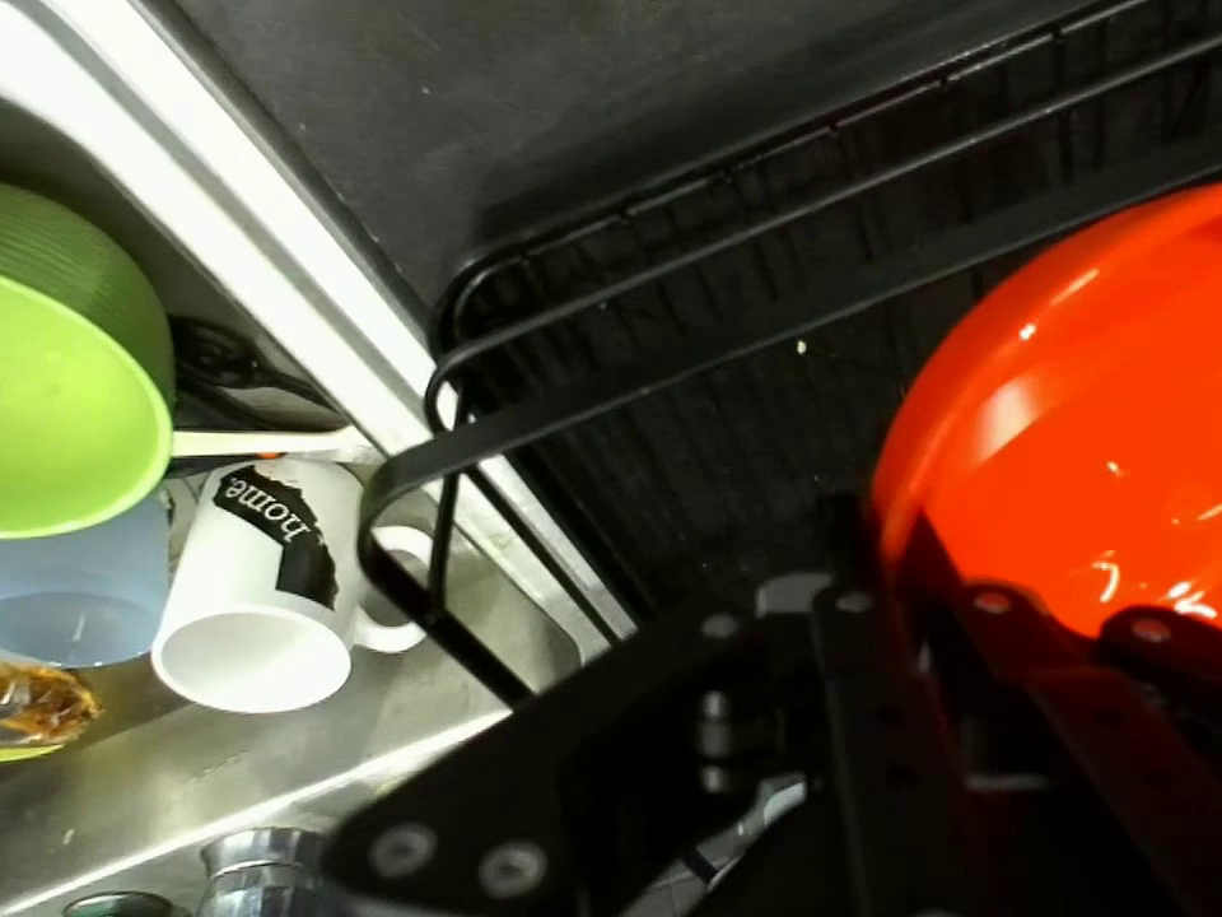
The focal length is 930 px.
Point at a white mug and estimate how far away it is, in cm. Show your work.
Position in the image: (264, 625)
Opposite edges: (213, 473), (310, 703)
Size in the image = √((310 - 213)² + (703 - 473)²) = 250 px
Physical size ≈ 12.6 cm
Depth = focal length · physical size / size in the image = 930 · 12.6 / 250 = 46.9 cm
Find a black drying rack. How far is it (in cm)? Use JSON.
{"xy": [677, 361], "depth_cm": 16.7}
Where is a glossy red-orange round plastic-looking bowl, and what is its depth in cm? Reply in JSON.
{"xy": [1203, 434], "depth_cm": 19.2}
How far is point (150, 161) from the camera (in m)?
0.239
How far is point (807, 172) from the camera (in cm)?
24.0
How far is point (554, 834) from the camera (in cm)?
8.6
